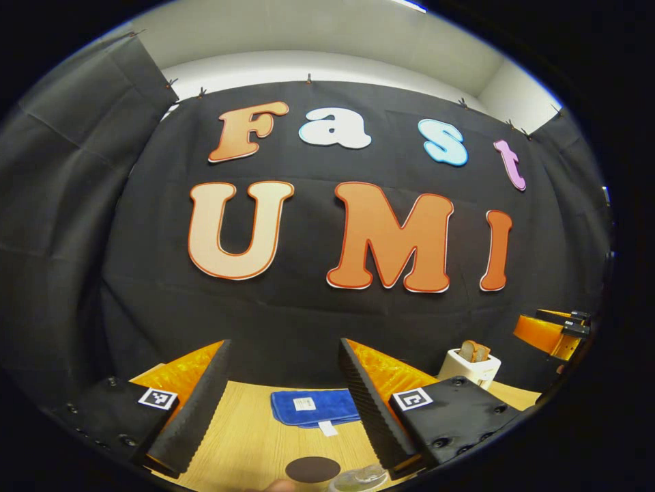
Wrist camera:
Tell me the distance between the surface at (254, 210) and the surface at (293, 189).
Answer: 118 millimeters.
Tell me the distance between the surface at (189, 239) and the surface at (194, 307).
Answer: 211 millimeters.
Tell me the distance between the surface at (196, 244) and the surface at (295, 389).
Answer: 546 millimeters.
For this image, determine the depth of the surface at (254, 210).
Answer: 534 millimeters.
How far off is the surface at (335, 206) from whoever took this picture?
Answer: 546 millimeters.
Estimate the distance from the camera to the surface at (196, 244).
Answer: 503 millimeters.
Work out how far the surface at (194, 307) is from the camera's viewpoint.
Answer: 476 millimeters.
